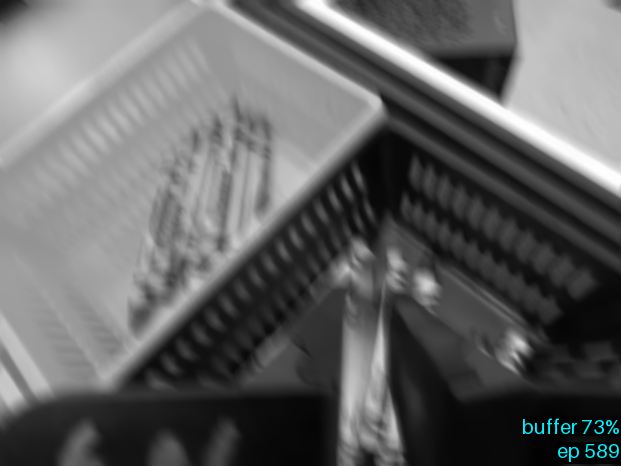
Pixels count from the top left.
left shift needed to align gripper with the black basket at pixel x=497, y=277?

no

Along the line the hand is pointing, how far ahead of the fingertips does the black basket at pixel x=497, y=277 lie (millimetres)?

around 59 mm

